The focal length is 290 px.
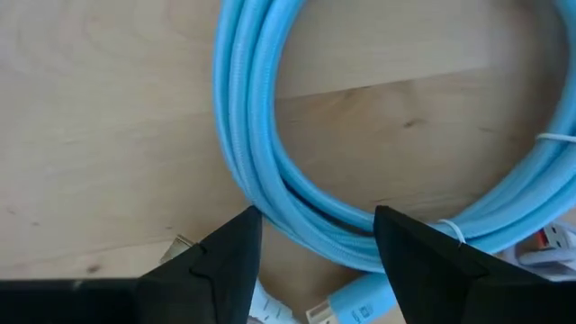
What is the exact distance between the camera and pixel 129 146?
9.4 centimetres

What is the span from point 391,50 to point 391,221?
0.173ft

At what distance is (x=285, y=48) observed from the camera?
0.087 m

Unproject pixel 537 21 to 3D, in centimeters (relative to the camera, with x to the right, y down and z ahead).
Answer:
(7.4, -4.3, 8.7)

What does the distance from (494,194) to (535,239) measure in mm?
31

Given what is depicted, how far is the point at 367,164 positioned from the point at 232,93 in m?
0.050

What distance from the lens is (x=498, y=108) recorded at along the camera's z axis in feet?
0.310

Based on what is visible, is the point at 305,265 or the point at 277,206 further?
the point at 305,265

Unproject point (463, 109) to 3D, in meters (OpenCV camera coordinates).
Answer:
(0.056, -0.018, 0.094)

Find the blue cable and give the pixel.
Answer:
(269, 180)

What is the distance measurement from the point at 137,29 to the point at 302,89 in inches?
2.02

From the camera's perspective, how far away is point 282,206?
8.8 cm

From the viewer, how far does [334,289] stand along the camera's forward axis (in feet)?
0.363

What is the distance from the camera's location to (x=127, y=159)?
0.095 meters

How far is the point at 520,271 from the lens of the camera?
61 mm

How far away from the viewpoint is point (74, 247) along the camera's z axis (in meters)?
0.104
